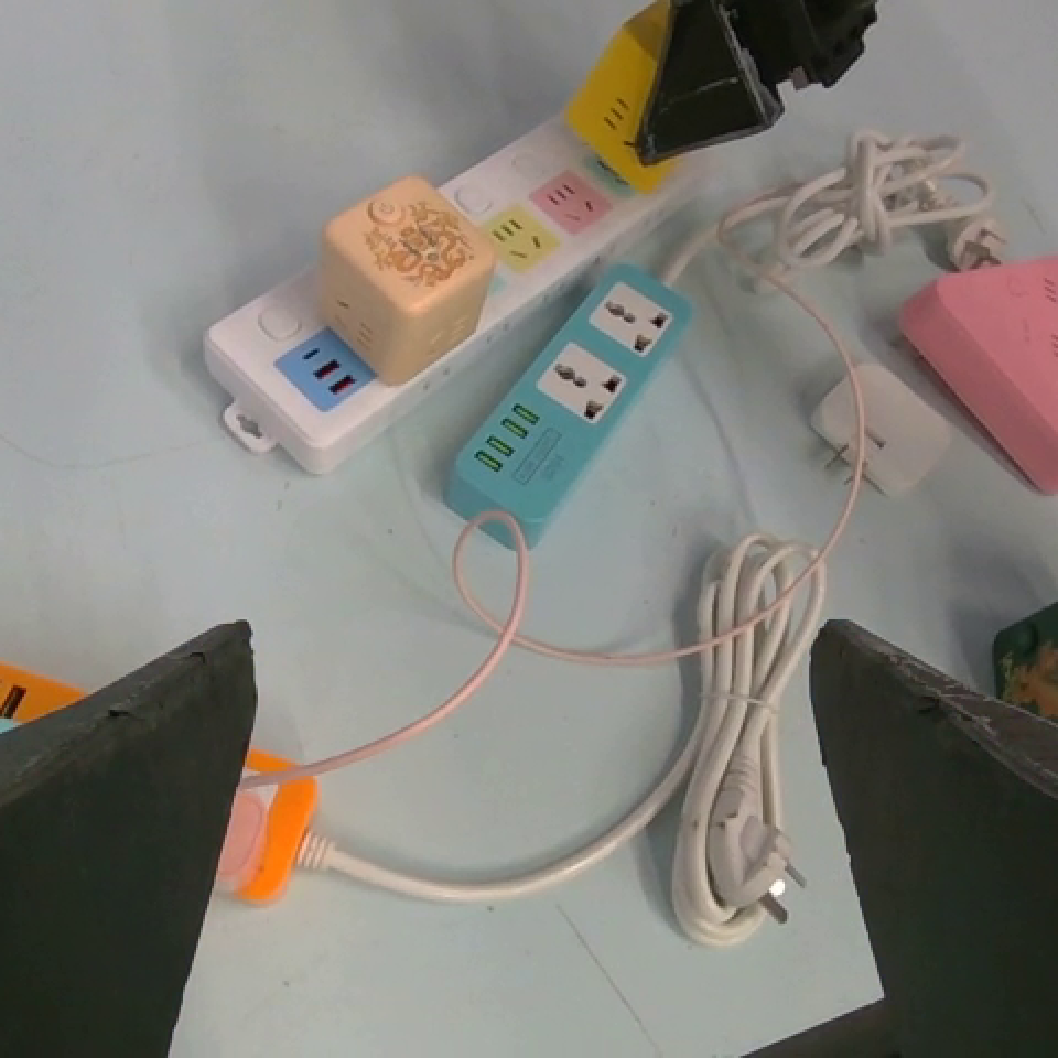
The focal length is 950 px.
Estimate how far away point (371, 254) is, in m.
0.380
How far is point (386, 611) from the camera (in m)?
0.411
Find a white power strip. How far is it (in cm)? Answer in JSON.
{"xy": [543, 197], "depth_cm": 49.4}
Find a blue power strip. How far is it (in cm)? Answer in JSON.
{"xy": [536, 441], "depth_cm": 42.8}
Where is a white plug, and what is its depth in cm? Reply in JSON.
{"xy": [907, 430], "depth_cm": 49.9}
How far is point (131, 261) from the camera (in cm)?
45.8
